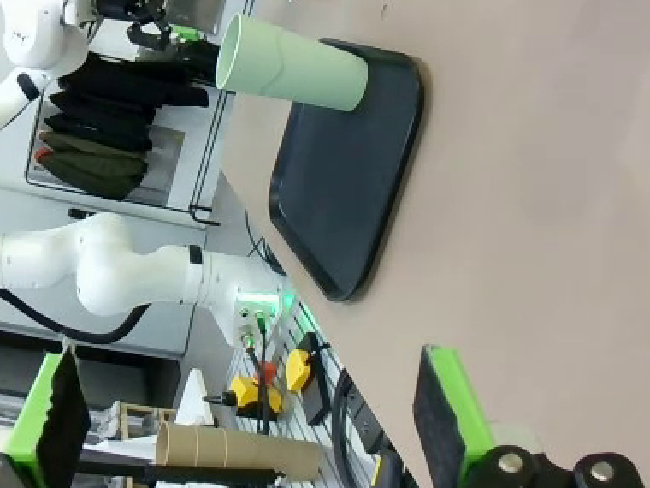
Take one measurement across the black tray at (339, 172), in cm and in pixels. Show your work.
Physical size ≈ 26.3 cm
Opposite edges: (306, 267), (379, 50)
Size in the image = √((379 - 306)² + (267 - 50)²) = 229 px
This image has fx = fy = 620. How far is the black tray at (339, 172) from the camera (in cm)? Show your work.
Distance = focal length × physical size / size in the image = 620 × 26.3 / 229 = 71.2 cm
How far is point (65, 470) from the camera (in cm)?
11.9
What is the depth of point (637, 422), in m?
0.27
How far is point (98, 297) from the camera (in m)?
1.07
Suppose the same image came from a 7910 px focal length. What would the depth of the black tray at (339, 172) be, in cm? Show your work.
Distance = focal length × physical size / size in the image = 7910 × 26.3 / 229 = 908.4 cm
